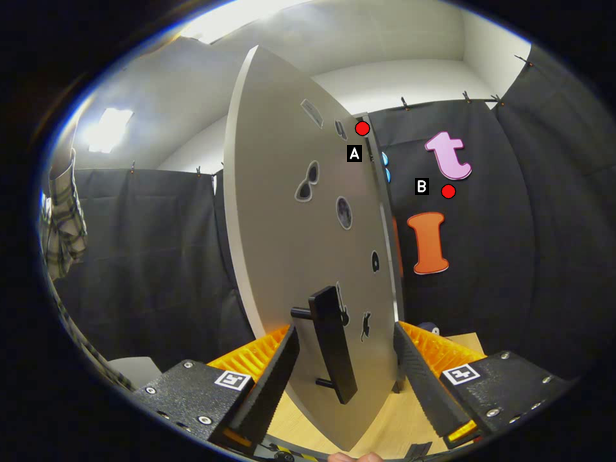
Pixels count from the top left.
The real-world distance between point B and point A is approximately 57.6 centimetres.
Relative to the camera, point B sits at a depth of 74.7 centimetres.
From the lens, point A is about 43.7 centimetres away.
